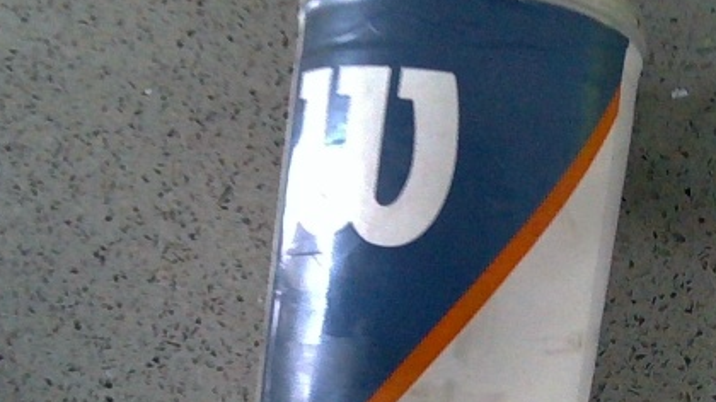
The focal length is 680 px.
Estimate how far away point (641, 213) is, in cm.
17.7
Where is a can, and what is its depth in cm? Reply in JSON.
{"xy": [440, 360], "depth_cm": 11.3}
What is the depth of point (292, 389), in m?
0.120
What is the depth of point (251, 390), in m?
0.205
